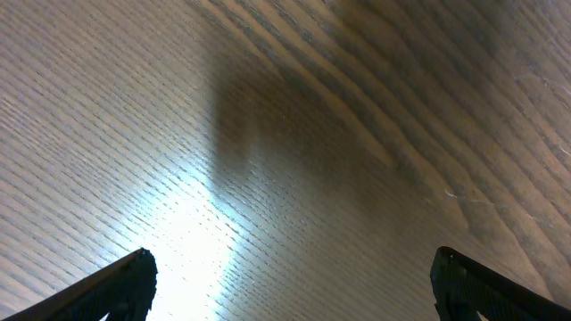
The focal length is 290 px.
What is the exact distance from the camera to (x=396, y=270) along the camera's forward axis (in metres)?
0.173

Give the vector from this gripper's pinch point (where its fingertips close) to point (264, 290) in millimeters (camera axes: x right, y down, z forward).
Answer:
(-12, 42, 74)

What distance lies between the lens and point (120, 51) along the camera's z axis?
0.142 m

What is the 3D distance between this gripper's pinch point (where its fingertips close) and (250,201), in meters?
0.068

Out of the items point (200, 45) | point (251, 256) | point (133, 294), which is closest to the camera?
point (133, 294)

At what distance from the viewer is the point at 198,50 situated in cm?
14.5

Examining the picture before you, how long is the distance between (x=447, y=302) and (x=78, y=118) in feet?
0.578

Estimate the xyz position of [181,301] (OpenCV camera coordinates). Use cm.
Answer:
(-6.2, 8.2, 16.7)

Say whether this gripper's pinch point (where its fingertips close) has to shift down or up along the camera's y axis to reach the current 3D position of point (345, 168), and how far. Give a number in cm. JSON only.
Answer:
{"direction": "up", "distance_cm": 2.9}

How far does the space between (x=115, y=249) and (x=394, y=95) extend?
17.4 centimetres

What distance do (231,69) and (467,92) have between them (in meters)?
0.127

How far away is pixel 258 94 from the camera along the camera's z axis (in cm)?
15.0

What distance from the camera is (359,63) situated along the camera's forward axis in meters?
0.151

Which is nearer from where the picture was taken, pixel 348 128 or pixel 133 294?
pixel 133 294

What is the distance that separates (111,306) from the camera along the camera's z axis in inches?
3.01

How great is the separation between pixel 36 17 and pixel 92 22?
0.025 m

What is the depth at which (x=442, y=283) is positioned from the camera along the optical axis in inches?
3.32

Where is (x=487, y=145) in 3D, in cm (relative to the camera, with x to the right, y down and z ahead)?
(11.4, -0.9, 16.3)

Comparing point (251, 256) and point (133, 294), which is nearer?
point (133, 294)

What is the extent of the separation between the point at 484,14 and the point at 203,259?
20.1 centimetres

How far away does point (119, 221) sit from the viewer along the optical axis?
0.157 m

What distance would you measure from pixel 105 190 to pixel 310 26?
13.7cm

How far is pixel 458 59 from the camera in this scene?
0.504 feet

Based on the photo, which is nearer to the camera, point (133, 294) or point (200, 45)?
point (133, 294)

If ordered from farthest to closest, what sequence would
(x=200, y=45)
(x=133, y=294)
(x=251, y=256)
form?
(x=251, y=256) → (x=200, y=45) → (x=133, y=294)

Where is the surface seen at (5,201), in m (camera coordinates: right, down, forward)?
(-0.148, 0.021, 0.151)

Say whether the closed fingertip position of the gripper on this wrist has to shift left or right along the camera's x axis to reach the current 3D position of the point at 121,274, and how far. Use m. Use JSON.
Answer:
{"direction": "left", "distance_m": 0.045}
